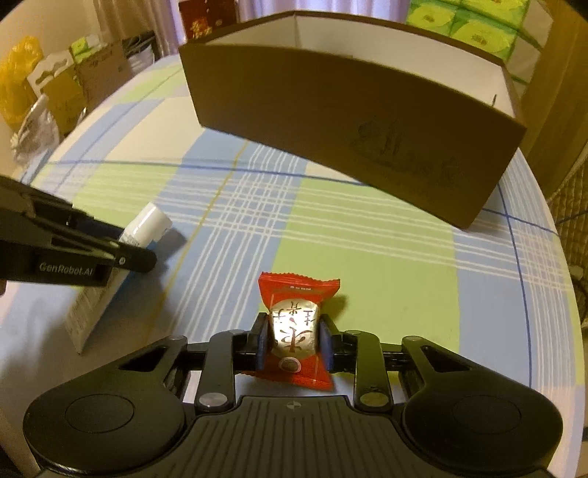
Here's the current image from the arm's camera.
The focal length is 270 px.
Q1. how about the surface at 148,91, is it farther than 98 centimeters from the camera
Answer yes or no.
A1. No

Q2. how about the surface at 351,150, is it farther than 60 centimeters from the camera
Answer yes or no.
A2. No

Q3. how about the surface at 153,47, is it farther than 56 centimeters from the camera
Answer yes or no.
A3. Yes

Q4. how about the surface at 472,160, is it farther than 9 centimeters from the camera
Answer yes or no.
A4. Yes

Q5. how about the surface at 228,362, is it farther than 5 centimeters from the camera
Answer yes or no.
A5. Yes

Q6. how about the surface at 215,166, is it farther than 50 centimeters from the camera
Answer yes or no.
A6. No

